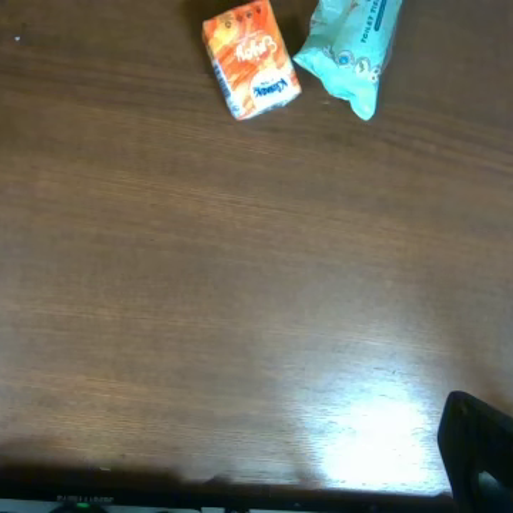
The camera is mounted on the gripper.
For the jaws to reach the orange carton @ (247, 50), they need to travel 24 mm right, 59 mm up and 305 mm forward.
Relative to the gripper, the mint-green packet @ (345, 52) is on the right.
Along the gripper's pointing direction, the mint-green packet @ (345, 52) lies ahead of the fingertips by 299 mm.
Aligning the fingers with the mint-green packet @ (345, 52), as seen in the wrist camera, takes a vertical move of 59 mm up.
